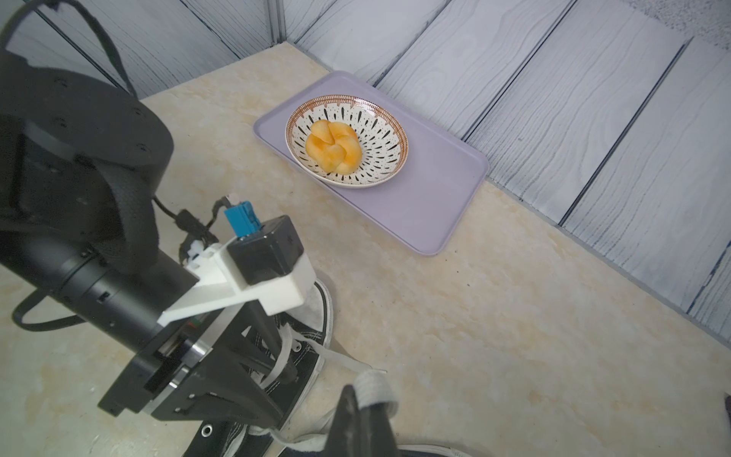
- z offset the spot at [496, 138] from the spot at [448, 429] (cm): 17
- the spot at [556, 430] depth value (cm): 30
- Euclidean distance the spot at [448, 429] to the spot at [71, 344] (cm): 42
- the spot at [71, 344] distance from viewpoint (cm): 27
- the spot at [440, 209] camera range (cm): 42
